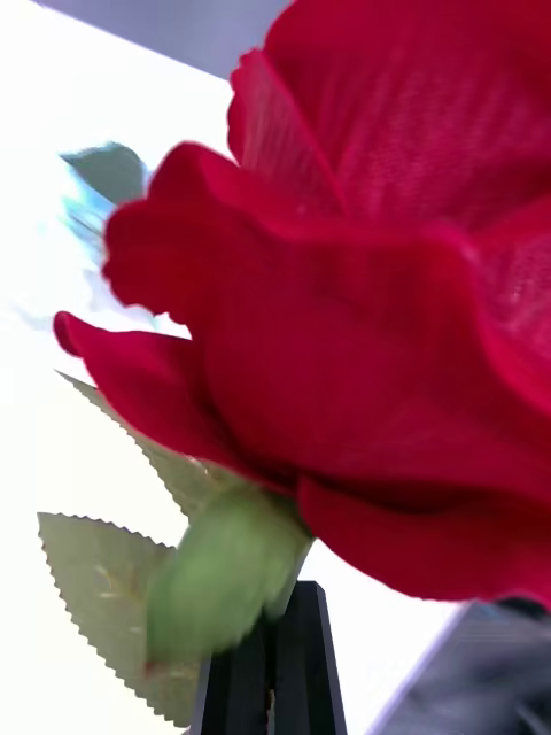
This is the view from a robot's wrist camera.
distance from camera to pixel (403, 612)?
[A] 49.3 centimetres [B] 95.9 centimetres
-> A
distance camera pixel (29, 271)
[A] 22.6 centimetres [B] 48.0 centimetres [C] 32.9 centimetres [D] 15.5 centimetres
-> C
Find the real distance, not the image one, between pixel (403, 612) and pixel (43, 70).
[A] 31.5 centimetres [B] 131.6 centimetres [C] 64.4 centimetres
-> C
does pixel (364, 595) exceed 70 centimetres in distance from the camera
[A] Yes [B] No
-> B
